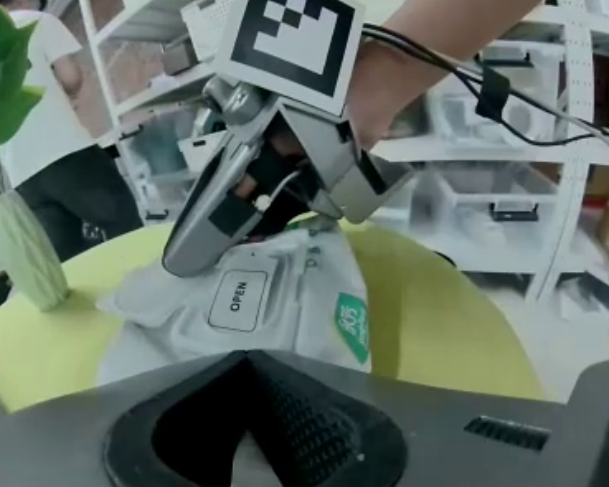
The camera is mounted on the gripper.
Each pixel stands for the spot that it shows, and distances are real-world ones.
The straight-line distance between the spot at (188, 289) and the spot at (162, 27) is 64.7 in.
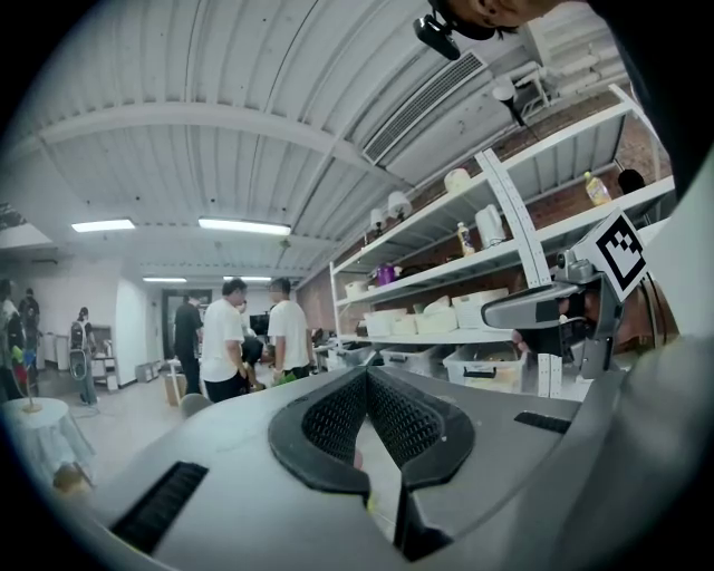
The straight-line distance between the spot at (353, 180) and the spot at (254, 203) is 56.1 in.
